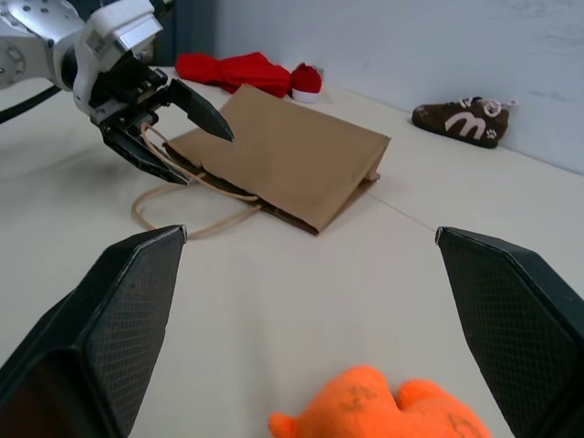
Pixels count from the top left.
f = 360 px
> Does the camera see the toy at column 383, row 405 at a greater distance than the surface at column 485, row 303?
yes
